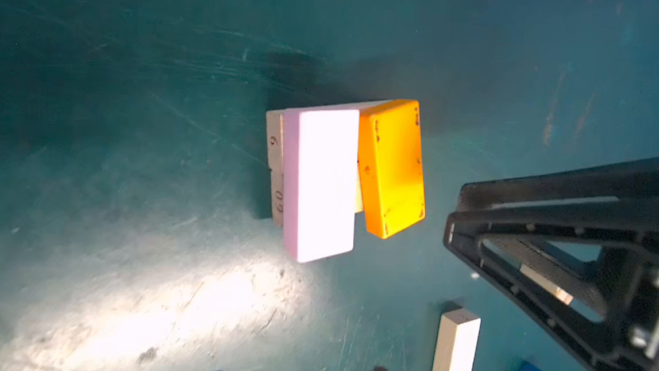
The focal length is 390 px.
Any idea how wide the pink bar at (320,132) is?
a: 0.003m b: 0.032m c: 0.007m d: 0.015m
=> b: 0.032m
The pink bar at (320,132) length?
a: 0.250m b: 0.510m c: 0.060m d: 0.123m
=> c: 0.060m
Guess how far the pink bar at (320,132) is from the lens.
a: 0.159m b: 0.107m
=> a: 0.159m
